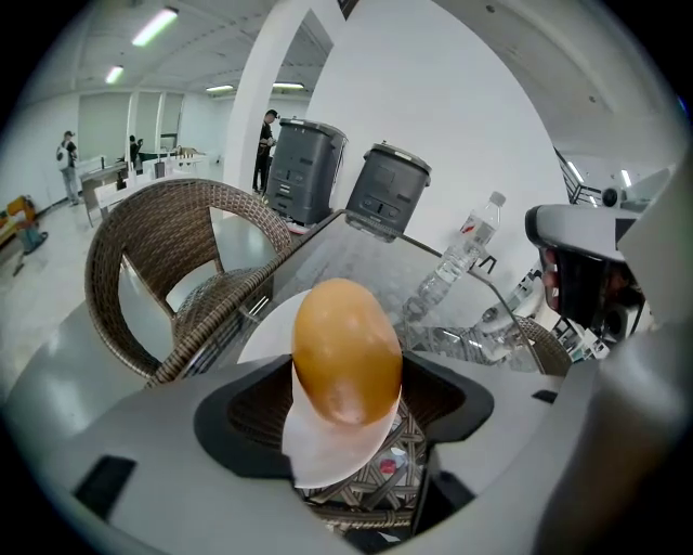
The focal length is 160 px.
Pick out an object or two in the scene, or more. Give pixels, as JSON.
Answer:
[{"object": "white plate", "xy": [264, 325]}]

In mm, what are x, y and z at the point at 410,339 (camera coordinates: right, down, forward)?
(83, 84, 199)

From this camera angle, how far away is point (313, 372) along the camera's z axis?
6.7 centimetres

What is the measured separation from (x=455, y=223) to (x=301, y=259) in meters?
2.313

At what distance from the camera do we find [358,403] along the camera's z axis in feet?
0.215

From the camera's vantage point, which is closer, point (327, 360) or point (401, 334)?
point (327, 360)

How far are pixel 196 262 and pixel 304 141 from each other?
50.22 inches

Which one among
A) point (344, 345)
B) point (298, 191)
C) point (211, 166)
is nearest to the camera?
point (344, 345)

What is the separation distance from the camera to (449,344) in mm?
213

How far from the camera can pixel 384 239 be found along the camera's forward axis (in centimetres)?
42.6

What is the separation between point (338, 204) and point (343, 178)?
338 millimetres

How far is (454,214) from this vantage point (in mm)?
1813

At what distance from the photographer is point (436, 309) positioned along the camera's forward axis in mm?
271

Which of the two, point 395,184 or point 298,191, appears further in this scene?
point 298,191

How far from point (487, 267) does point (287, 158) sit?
7.911ft

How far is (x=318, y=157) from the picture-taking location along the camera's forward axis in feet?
3.847

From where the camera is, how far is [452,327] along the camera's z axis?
9.66 inches

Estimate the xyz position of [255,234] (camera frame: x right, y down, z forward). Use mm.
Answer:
(-870, -393, 1400)
